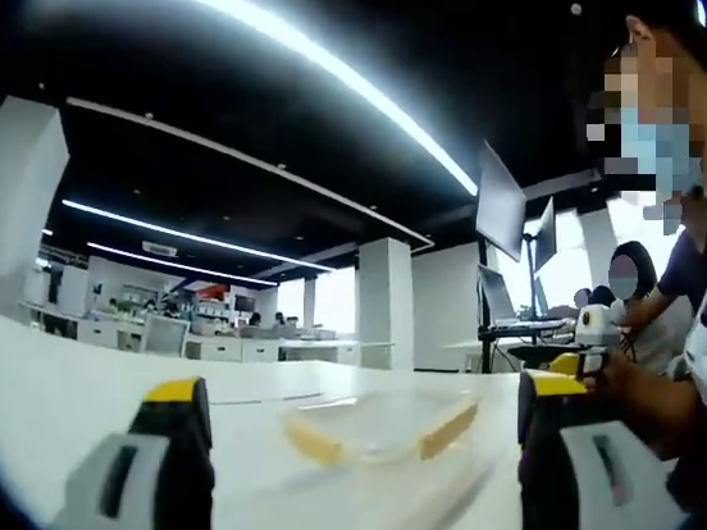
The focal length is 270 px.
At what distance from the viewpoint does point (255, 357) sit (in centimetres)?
233.8

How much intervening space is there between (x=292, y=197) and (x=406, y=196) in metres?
1.630

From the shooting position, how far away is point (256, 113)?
7.273 ft

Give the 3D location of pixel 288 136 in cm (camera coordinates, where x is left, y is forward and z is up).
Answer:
(69.5, 257.9, 136.0)

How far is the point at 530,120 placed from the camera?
219.5 cm

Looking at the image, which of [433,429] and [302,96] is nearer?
[433,429]

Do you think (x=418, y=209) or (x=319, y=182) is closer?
(x=319, y=182)

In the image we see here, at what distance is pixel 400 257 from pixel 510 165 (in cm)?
252.2

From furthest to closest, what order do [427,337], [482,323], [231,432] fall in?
1. [427,337]
2. [482,323]
3. [231,432]

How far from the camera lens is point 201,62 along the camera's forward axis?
152.4 centimetres

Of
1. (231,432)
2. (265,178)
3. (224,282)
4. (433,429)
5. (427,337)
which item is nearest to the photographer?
(433,429)

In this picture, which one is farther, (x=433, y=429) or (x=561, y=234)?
(x=561, y=234)

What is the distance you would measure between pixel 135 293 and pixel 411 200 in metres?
6.306

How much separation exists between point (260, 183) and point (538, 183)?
4.037 m

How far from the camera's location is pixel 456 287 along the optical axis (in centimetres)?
486.3

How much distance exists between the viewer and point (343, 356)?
308.5cm

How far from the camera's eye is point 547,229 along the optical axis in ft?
4.394

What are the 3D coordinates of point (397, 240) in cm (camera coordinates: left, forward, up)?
(-82.4, 498.3, 46.5)

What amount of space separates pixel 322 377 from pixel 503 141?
10.282 ft

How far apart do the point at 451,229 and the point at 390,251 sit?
1.201 meters

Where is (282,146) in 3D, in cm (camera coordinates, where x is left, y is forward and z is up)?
(79.3, 270.8, 130.1)

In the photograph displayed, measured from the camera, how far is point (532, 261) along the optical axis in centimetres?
148.4

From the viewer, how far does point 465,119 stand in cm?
234.5
